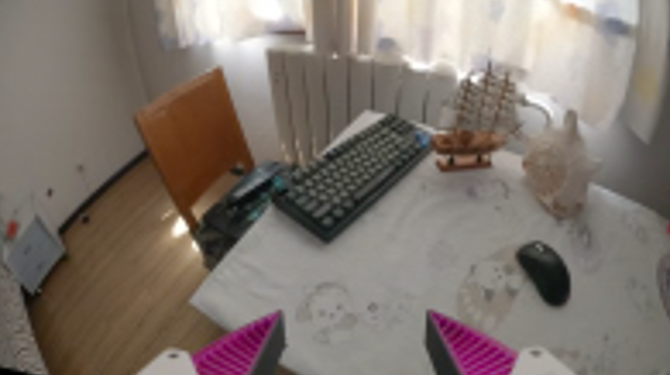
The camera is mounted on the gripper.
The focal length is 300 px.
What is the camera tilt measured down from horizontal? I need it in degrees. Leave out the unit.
42
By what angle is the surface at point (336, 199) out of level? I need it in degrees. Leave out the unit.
7
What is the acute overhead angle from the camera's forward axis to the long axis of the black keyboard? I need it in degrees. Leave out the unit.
42
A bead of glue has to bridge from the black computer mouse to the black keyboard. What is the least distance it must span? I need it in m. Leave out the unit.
0.248
